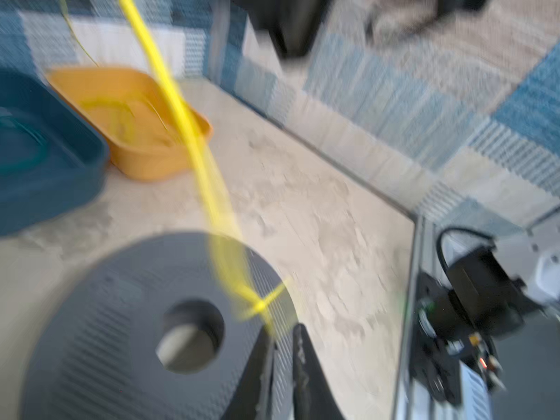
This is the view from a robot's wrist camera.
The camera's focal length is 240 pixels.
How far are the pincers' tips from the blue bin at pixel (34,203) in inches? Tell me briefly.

My estimate: 12.1 inches.

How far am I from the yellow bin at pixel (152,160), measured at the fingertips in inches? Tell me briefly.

Looks like 12.9 inches.

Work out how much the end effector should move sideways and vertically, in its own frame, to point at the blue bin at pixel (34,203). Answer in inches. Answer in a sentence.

You'd move 10.2 inches left and 0.9 inches down.

